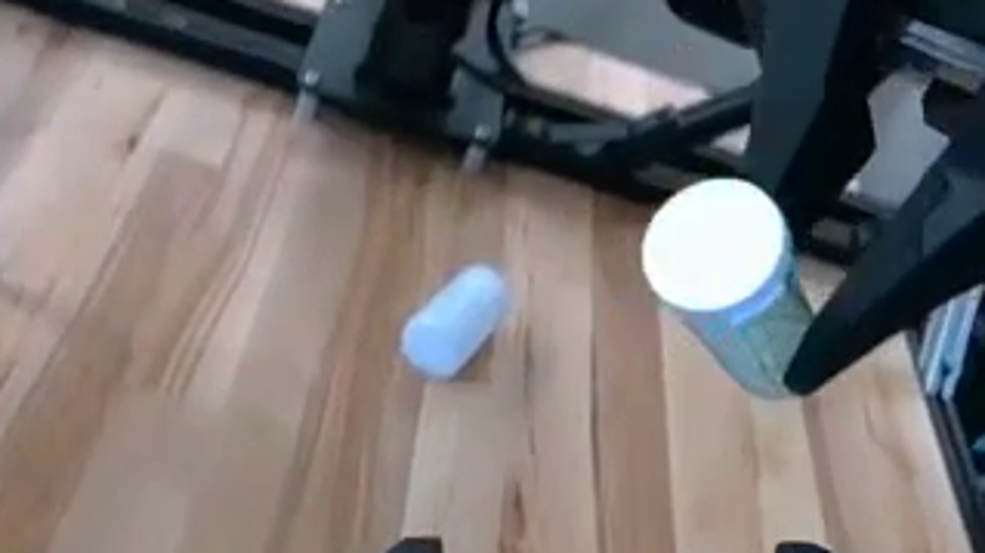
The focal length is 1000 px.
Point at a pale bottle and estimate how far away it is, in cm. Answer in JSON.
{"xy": [452, 319], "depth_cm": 49.7}
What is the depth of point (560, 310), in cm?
57.2
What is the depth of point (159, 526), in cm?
40.0
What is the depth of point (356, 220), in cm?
56.3
